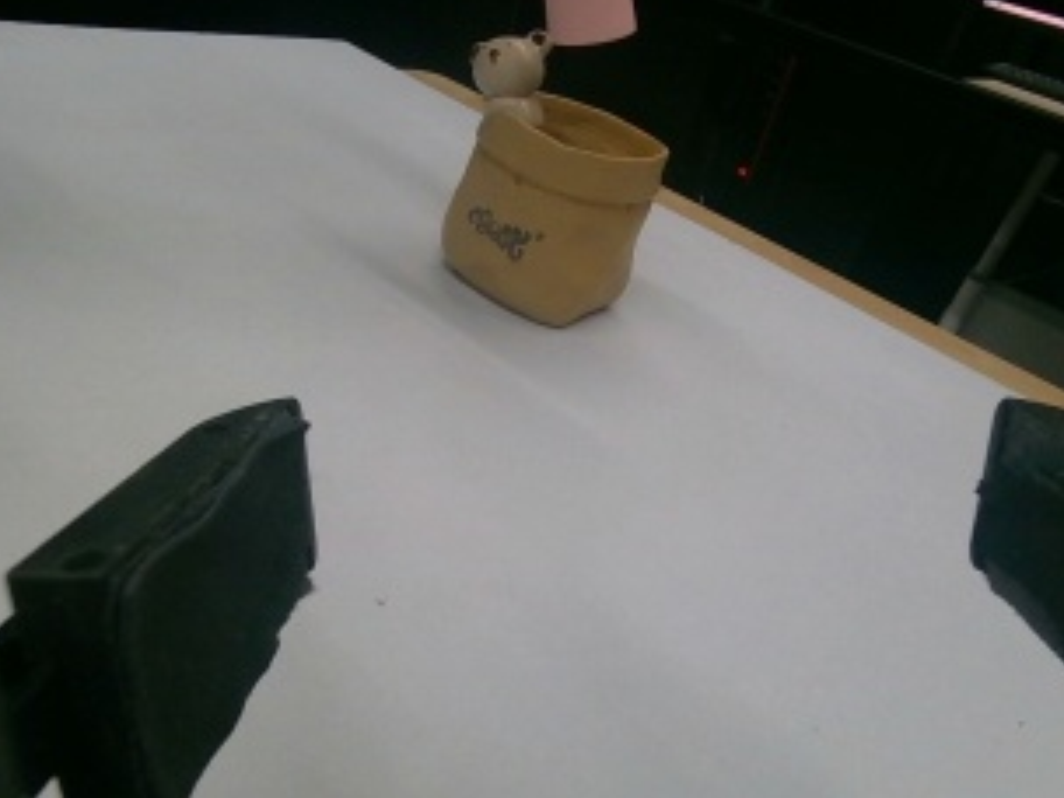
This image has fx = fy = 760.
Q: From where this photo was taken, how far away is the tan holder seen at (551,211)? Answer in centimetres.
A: approx. 29.9 cm
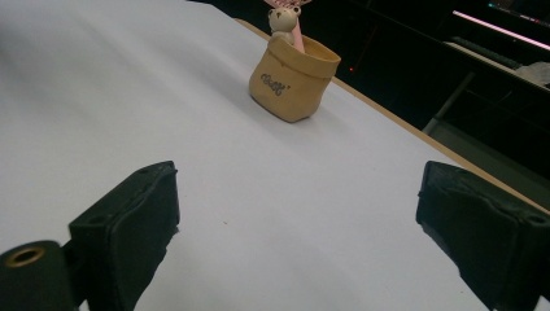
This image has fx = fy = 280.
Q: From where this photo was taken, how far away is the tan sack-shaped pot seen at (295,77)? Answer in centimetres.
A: approx. 28.6 cm
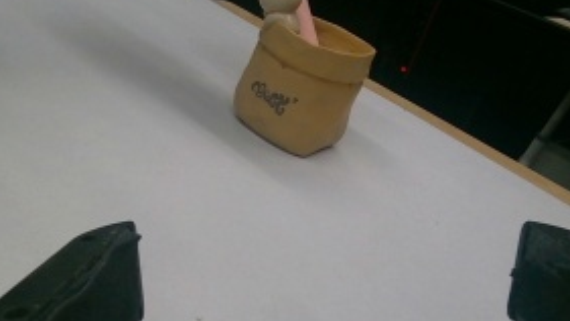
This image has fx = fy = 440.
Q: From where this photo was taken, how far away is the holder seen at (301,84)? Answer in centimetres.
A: approx. 28.4 cm
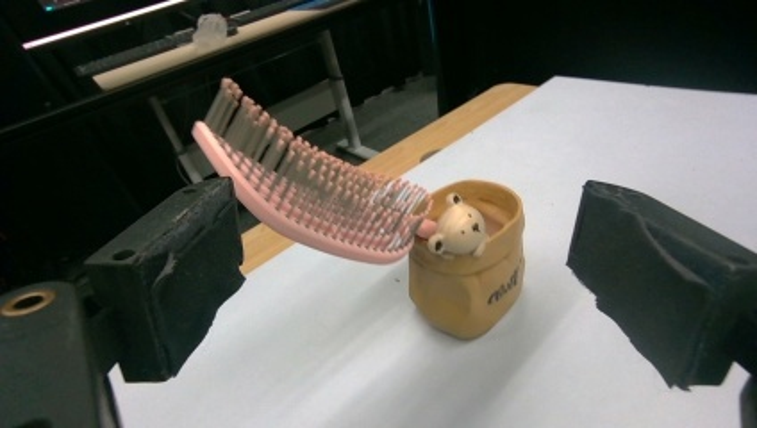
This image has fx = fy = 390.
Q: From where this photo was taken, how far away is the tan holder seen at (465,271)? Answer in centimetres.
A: approx. 22.7 cm
